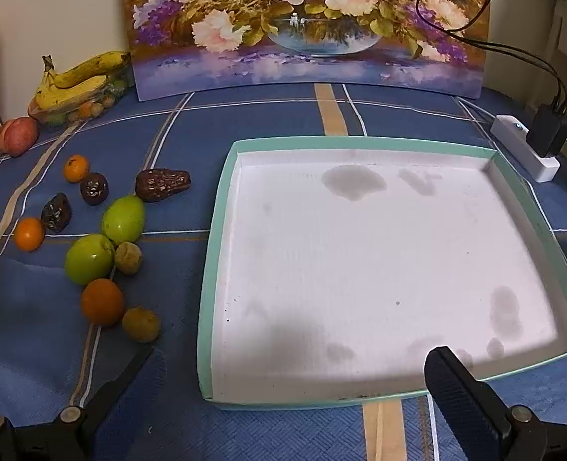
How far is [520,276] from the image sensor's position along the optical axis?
203mm

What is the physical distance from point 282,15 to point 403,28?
183 mm

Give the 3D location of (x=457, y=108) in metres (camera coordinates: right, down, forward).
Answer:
(0.269, -0.200, 0.396)

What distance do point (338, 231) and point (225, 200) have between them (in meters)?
0.094

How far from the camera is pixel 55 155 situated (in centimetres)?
35.9

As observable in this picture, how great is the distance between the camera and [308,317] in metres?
0.195

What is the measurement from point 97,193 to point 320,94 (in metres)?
0.313

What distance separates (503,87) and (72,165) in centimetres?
77.0

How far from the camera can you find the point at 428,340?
0.585ft

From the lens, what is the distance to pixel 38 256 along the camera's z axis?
0.242m

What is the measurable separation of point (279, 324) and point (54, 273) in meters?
0.220

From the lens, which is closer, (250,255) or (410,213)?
(250,255)

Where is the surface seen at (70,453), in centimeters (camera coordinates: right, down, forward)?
(-4.9, 4.8, 4.2)

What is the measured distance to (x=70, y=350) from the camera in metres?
0.181

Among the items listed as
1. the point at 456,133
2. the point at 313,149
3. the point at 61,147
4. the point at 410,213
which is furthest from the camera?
the point at 61,147

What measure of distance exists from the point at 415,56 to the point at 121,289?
49.7 centimetres

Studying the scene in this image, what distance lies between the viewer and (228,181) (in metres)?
0.258

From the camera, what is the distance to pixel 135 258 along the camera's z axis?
8.62 inches

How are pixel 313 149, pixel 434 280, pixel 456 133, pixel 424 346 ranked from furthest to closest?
pixel 456 133, pixel 313 149, pixel 434 280, pixel 424 346

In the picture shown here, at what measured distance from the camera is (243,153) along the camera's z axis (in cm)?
28.5

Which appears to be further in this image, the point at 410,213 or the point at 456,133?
the point at 456,133

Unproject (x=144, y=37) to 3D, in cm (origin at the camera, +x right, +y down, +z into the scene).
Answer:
(-21.8, -31.1, 37.5)
